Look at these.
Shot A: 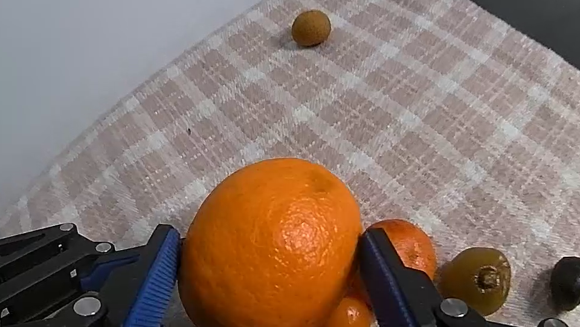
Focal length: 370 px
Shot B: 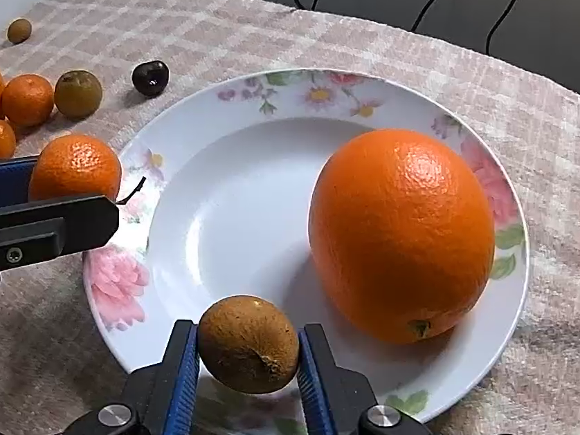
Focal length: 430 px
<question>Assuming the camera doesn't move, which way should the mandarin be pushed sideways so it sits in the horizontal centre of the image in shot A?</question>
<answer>left</answer>
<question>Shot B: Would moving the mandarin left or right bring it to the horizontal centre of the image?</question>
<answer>right</answer>
